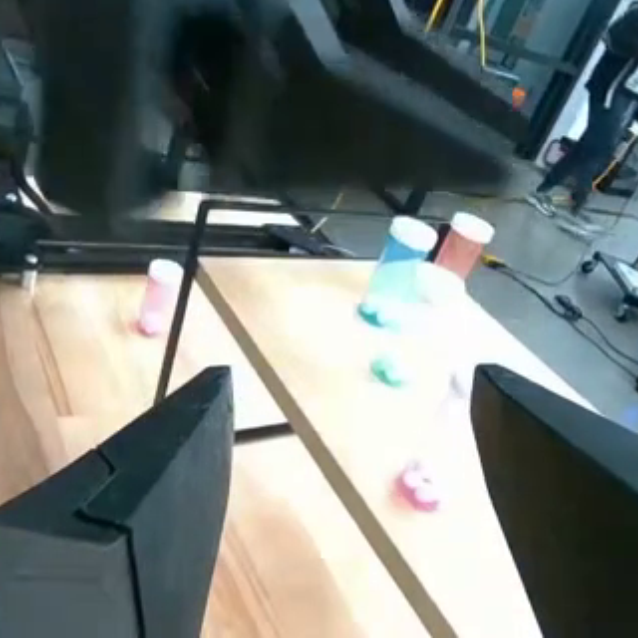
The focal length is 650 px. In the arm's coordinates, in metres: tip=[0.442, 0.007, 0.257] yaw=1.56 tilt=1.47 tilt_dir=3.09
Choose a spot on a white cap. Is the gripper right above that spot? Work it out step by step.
White cap: at (411, 230)
Going straight down, the gripper lands: below the picture
Offset right in the picture: about 0.073 m
Offset up in the picture: about 0.255 m
Picture right, in the arm's axes = (cos(yaw), sin(yaw)) = (cos(1.56), sin(1.56)) = (0.011, 1.000)
Picture up, in the arm's axes = (-sin(yaw), cos(yaw)) = (-1.000, 0.011)
Move = offset right * picture right + offset up * picture up = 0.073 * (0.011, 1.000) + 0.255 * (-1.000, 0.011) = (-0.254, 0.076) m
New position = tip + move = (0.442, 0.007) + (-0.254, 0.076) = (0.188, 0.083) m
Length of the move = sqrt((-0.254)^2 + 0.076^2) = 0.265 m
Lined up (within 0.02 m)? 0.265 >= 0.02, so no
